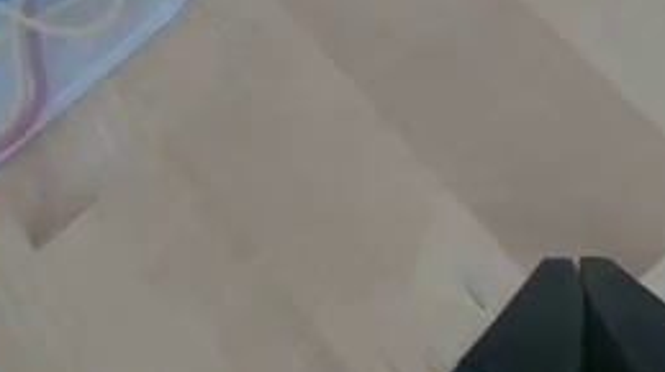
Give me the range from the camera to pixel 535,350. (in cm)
7.6 cm or so.
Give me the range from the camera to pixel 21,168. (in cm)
25.6 cm or so.
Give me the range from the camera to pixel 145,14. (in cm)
25.7 cm or so.
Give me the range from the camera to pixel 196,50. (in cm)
24.7 cm or so.
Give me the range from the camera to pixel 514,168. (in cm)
20.0 cm or so.
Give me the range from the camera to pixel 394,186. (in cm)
21.0 cm or so.
